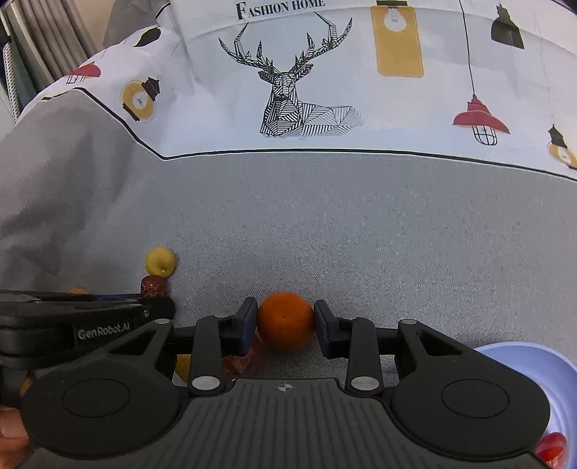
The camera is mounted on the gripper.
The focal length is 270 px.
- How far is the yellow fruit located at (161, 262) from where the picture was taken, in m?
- 0.206m.
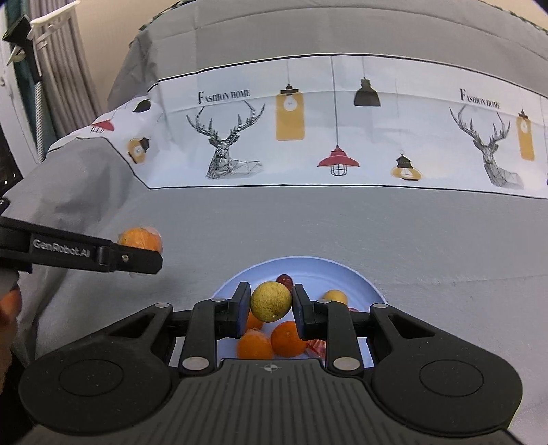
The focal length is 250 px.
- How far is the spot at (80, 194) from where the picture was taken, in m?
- 0.376m.
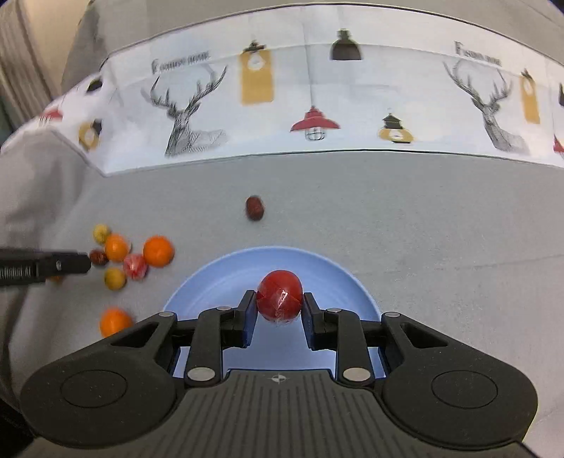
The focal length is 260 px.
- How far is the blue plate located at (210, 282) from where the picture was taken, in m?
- 0.248m.
